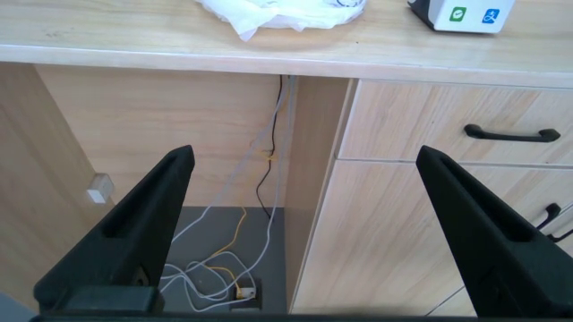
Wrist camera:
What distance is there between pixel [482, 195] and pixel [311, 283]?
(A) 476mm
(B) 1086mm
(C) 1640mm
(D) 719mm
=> (D) 719mm
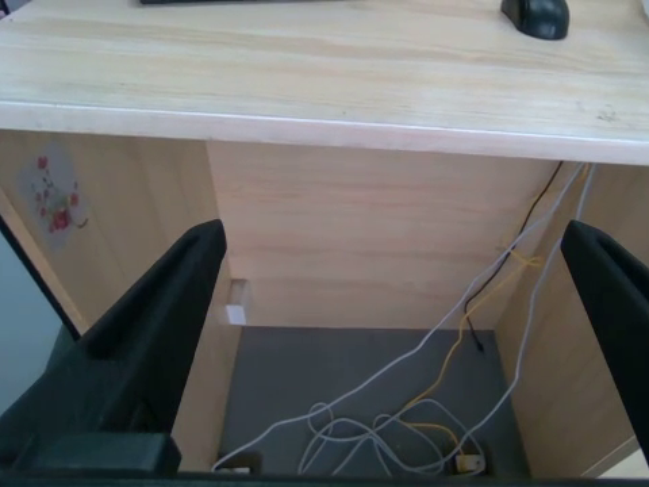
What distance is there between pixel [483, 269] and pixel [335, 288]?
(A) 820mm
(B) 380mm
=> (B) 380mm
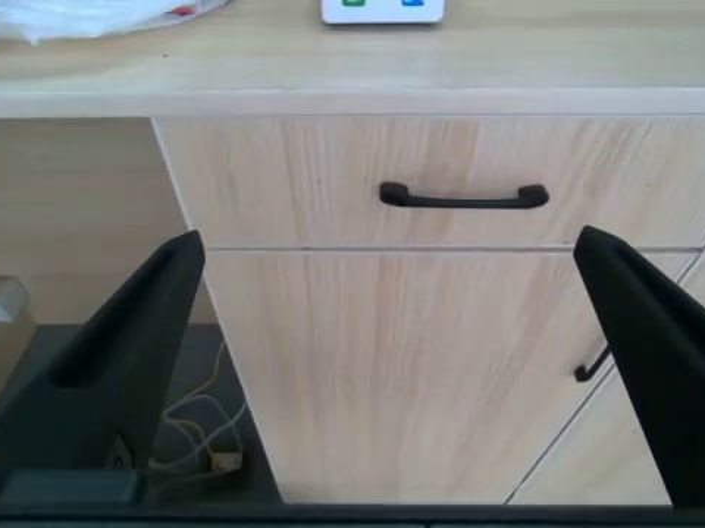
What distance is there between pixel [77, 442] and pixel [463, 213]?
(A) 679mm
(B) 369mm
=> (B) 369mm
